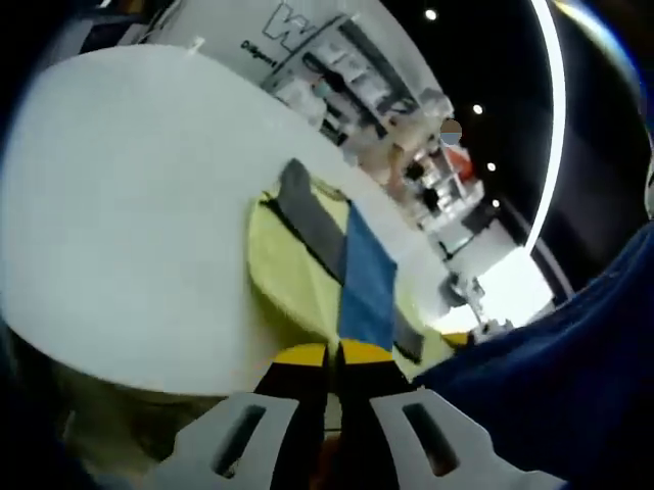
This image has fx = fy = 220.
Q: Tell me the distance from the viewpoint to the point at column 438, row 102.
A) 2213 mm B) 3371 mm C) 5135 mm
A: A
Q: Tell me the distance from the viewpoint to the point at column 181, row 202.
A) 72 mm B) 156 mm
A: B
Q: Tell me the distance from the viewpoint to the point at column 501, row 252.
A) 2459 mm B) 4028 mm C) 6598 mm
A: B
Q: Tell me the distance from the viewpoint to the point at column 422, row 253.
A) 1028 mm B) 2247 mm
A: A
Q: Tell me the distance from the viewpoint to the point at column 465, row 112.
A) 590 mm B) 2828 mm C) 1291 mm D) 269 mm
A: B
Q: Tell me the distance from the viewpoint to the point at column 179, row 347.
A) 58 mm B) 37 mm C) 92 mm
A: C
